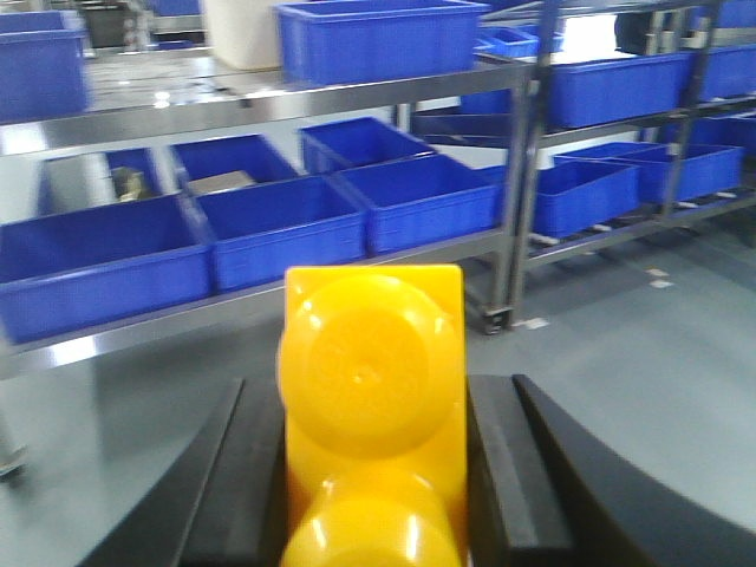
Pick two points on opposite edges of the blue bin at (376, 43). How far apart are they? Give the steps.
True size ≈ 50.3 cm
Edges: (279, 43), (474, 43)
Size in pixels = 474 − 279 = 195 px
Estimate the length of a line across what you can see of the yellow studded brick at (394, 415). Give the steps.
True size ≈ 3.0 cm
Edges: (285, 416), (467, 415)
Size in pixels = √((467 − 285)² + (416 − 415)²) = 182 px
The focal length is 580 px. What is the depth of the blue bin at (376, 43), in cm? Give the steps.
Depth = focal length × true size / size in pixels = 580 × 50.3 / 195 = 149.6 cm
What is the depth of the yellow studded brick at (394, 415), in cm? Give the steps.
Depth = focal length × true size / size in pixels = 580 × 3.0 / 182 = 9.6 cm
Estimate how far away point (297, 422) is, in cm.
9.1
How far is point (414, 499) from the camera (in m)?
0.089
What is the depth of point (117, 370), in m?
1.829
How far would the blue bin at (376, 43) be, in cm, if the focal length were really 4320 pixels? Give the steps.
Depth = focal length × true size / size in pixels = 4320 × 50.3 / 195 = 1114.3 cm
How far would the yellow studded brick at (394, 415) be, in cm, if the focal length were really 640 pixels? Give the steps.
Depth = focal length × true size / size in pixels = 640 × 3.0 / 182 = 10.5 cm
